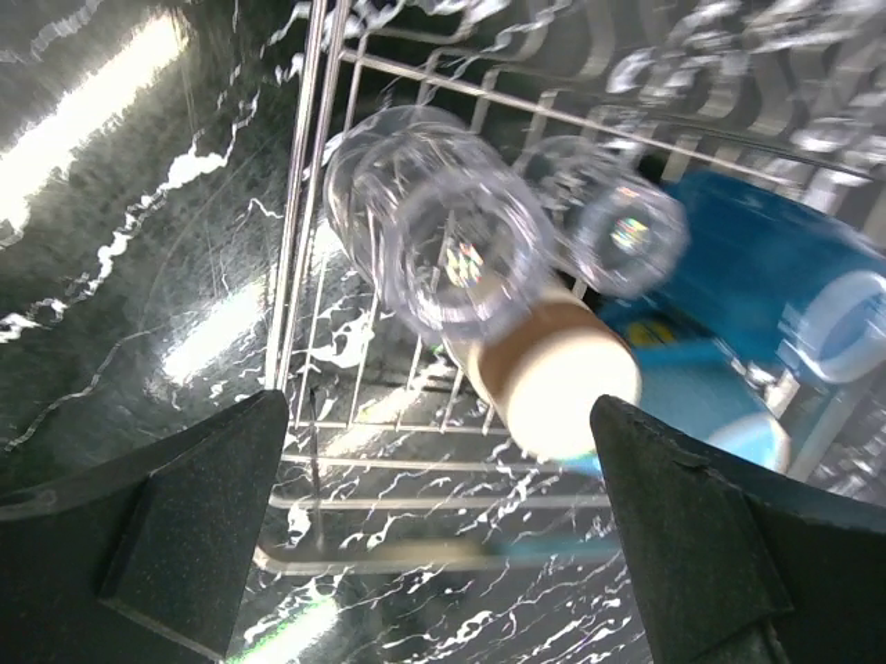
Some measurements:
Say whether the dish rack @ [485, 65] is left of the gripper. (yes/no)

No.

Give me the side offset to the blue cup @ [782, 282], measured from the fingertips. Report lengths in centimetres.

Right: 14.4 centimetres.

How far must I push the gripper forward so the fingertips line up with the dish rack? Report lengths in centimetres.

Around 20.0 centimetres.

